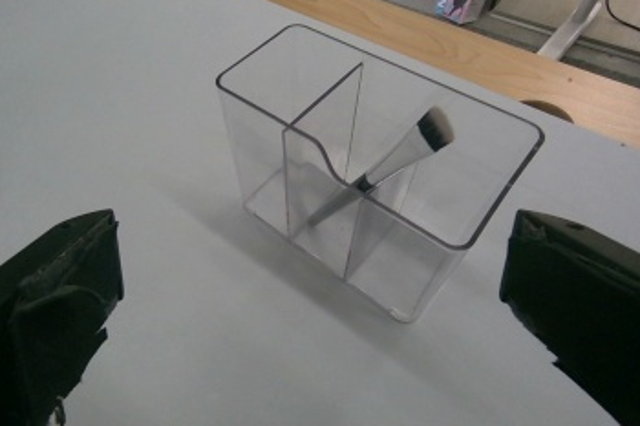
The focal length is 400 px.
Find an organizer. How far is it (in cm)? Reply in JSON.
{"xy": [322, 103], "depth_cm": 18.2}
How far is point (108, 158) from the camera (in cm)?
29.7
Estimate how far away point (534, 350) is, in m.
0.20
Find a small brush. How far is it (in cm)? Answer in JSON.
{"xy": [430, 136], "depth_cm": 10.9}
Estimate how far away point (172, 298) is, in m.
0.23
